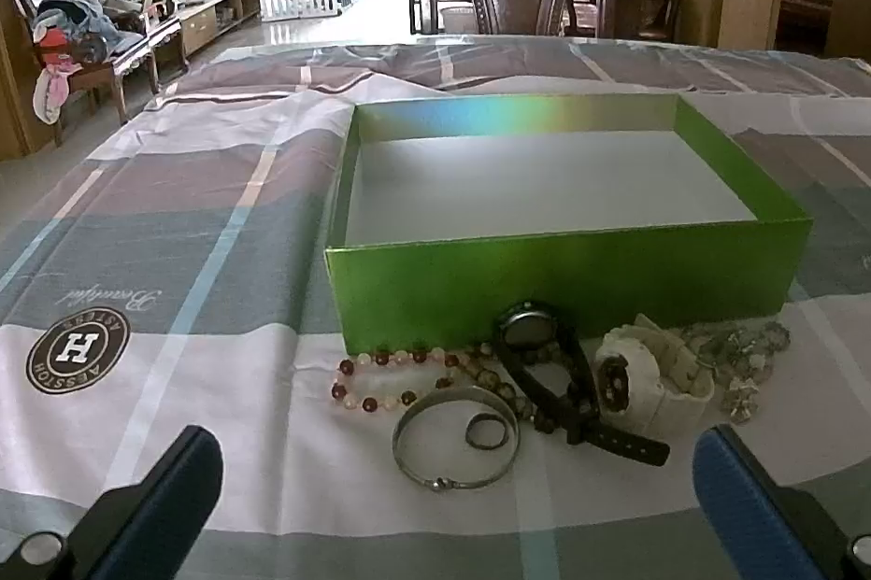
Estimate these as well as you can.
(1) Measuring how far the round logo is from the jewelry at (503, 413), with the tape's end hooked on the jewelry, which way does the tape run across the photo: right or left?
Solution: left
(2) After rotating the image a quarter turn to the right, would the jewelry sit above or below the round logo?
Solution: below
